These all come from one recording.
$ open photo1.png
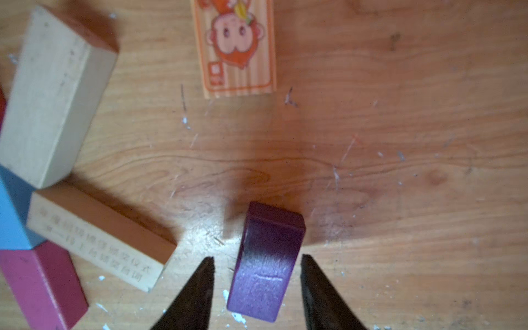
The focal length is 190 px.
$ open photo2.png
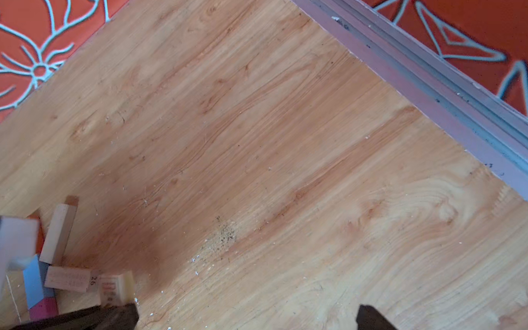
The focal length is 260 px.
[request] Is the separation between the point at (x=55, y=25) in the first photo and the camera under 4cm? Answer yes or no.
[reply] no
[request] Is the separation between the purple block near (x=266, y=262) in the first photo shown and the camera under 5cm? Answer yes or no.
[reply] no
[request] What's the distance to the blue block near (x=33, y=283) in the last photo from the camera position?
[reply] Relative to the camera, the blue block near (x=33, y=283) in the last photo sits at a depth of 32.2cm.
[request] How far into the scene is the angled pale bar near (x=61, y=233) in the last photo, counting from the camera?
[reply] The angled pale bar near (x=61, y=233) in the last photo lies at roughly 33.8cm from the camera.
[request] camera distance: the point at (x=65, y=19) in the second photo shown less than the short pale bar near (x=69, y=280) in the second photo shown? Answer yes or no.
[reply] no
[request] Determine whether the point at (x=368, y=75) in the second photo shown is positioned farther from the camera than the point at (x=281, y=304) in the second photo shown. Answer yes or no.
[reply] yes
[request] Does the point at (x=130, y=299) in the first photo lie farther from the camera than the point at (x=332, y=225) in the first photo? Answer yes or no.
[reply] yes
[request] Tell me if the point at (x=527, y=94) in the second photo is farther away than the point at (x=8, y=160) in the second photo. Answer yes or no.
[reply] no
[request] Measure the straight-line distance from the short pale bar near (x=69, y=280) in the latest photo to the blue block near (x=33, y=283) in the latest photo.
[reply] The straight-line distance between the short pale bar near (x=69, y=280) in the latest photo and the blue block near (x=33, y=283) in the latest photo is 6.3cm.
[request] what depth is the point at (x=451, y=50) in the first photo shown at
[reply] The point at (x=451, y=50) in the first photo shown lies at roughly 7.6cm from the camera.
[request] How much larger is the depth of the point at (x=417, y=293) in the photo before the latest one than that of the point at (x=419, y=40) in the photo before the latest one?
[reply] Along the optical axis, the point at (x=417, y=293) in the photo before the latest one lies beyond the point at (x=419, y=40) in the photo before the latest one by 3.3cm.
